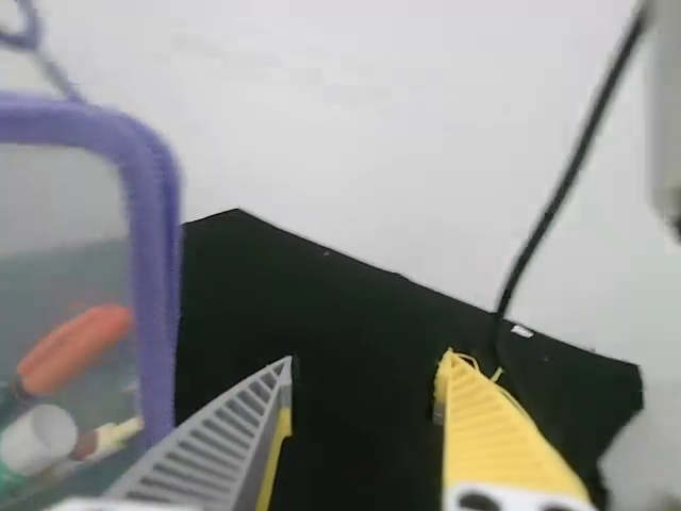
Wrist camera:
pixel <187, 159> depth (from camera): 86.9 centimeters.
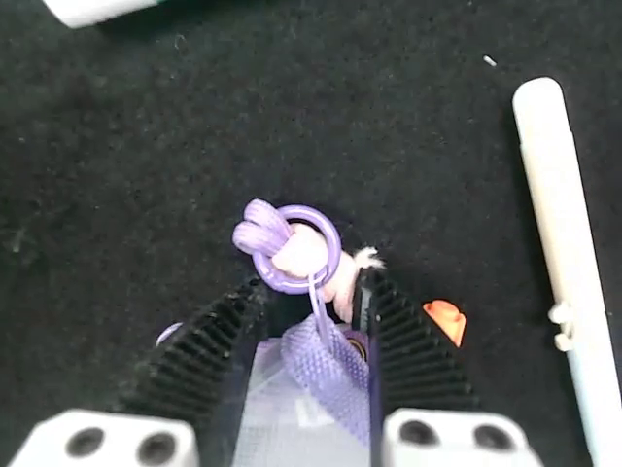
the white pen at <564, 244> depth (from camera): 14.2 centimeters.
